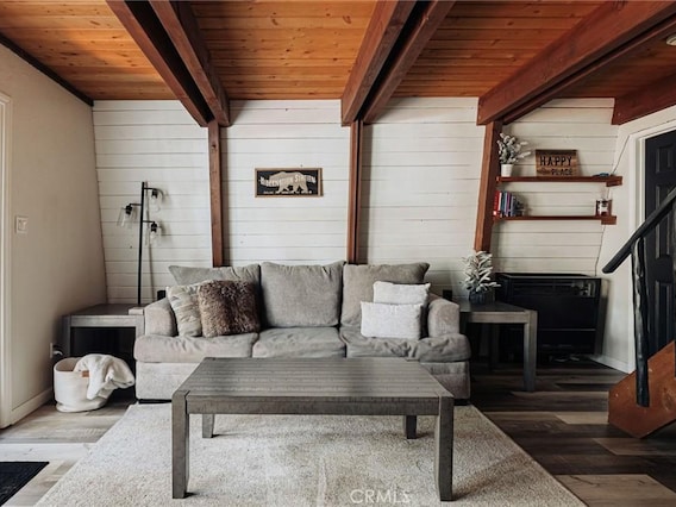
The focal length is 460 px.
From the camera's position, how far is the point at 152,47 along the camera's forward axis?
2283mm

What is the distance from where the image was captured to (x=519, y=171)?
13.7 feet

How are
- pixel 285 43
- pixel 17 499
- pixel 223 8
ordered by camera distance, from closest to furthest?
pixel 17 499 < pixel 223 8 < pixel 285 43

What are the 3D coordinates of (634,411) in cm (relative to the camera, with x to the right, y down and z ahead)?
(169, 90, 268)

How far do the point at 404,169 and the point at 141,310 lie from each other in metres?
2.44

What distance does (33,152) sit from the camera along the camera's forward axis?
297 cm

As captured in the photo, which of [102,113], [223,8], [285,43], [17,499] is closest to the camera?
[17,499]

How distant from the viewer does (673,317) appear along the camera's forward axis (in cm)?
350

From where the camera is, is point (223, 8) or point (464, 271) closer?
point (223, 8)

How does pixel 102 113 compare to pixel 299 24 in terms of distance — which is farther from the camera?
pixel 102 113

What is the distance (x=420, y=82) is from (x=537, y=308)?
2186mm

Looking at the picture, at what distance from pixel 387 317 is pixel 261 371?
1.18 metres

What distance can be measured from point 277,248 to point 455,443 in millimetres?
2260

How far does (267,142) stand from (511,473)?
3033mm

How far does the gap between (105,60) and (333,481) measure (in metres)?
2.95

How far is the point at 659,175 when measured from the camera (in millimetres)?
3716

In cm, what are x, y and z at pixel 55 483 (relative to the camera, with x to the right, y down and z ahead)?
(-127, 104, 204)

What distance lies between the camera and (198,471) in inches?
84.8

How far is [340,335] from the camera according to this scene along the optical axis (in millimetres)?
3338

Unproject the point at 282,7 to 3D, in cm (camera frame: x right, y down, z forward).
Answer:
(-29, -130, 242)

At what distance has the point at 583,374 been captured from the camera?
3.95 metres

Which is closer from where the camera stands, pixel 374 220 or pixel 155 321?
pixel 155 321

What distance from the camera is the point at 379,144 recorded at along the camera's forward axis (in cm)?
401
